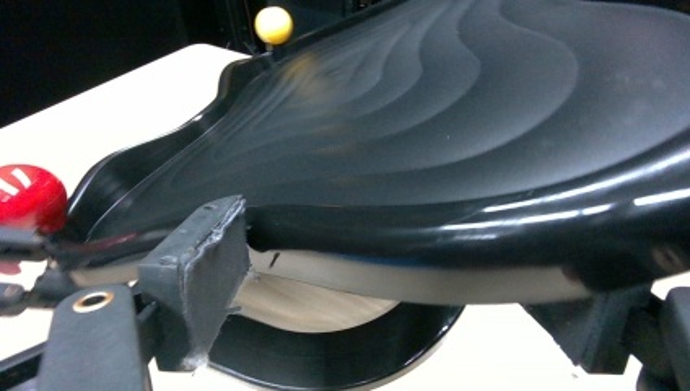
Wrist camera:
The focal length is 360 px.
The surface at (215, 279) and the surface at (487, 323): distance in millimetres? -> Approximately 242 mm
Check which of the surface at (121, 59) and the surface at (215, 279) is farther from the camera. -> The surface at (121, 59)
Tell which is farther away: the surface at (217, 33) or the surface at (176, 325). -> The surface at (217, 33)
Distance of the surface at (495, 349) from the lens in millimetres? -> Approximately 248 mm
